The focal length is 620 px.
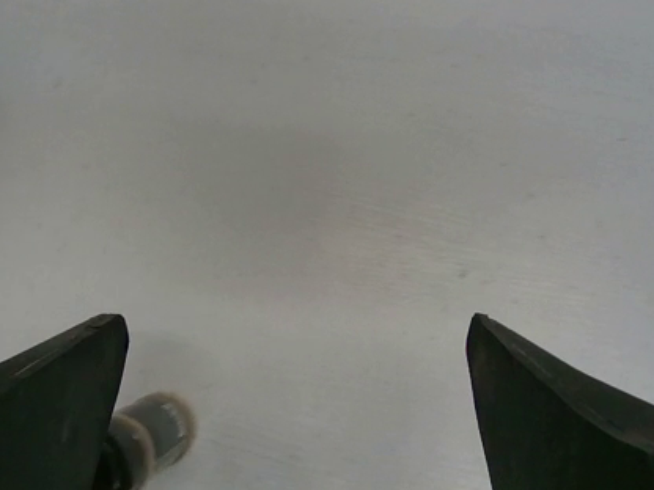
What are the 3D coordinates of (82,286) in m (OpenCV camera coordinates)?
(-0.138, 0.024, 0.346)

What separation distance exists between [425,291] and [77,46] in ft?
0.81

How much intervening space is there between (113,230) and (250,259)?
0.265 ft

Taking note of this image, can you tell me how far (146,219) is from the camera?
0.35 meters

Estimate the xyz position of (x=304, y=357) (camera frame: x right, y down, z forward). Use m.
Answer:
(-0.012, 0.061, 0.334)

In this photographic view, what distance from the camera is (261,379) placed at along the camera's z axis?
1.094 feet

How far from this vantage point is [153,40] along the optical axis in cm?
35.9

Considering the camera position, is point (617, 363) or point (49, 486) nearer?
point (49, 486)

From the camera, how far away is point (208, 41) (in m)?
0.36

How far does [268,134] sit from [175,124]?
0.177 ft

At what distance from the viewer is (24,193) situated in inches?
13.93

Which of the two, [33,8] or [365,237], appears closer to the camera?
[365,237]

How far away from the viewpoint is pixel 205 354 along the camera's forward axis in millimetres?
337

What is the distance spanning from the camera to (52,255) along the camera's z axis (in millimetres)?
349

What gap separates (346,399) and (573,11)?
24.9 centimetres

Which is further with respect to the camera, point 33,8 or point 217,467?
point 33,8

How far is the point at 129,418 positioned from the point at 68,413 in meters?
0.17

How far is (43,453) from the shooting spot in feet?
0.35

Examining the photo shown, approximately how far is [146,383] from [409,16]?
0.25 m

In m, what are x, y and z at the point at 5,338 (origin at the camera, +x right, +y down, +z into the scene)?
(-0.183, 0.053, 0.345)

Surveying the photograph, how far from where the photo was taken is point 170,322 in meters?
0.34

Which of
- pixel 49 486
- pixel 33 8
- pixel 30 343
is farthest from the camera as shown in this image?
pixel 33 8

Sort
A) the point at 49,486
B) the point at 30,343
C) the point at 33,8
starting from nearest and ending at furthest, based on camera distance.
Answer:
the point at 49,486 < the point at 30,343 < the point at 33,8
